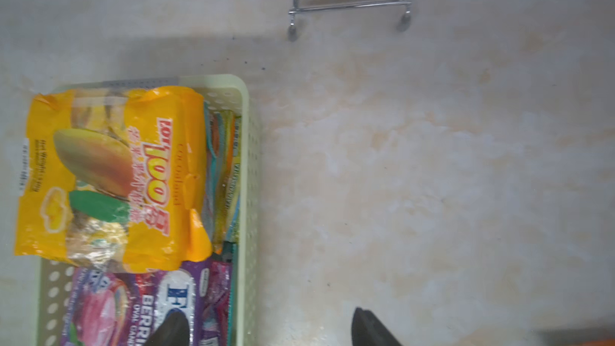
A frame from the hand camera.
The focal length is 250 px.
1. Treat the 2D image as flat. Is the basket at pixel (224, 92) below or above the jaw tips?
above
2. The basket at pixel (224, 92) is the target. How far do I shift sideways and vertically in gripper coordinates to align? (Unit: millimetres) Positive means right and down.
[-44, -45]
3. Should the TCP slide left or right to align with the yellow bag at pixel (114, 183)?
left
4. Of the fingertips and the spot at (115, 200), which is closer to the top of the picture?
the spot at (115, 200)
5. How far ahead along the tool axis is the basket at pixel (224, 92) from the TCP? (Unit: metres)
0.170
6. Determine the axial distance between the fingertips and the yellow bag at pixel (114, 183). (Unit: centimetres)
11.3
